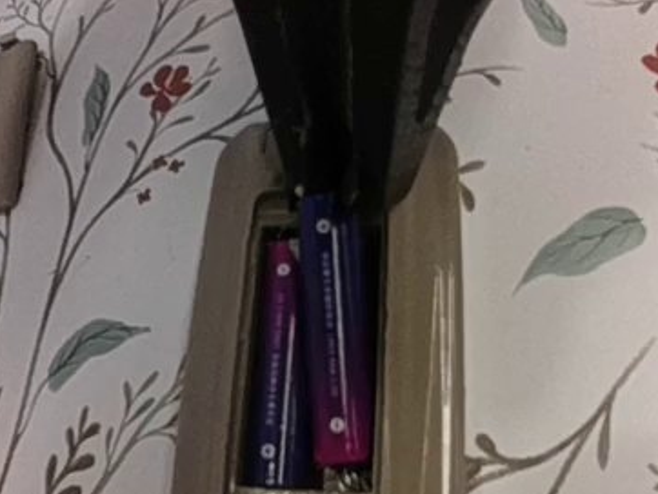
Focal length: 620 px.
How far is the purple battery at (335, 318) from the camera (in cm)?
9.8
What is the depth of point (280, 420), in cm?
9.5
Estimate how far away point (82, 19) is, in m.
0.174
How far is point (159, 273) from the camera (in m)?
0.132
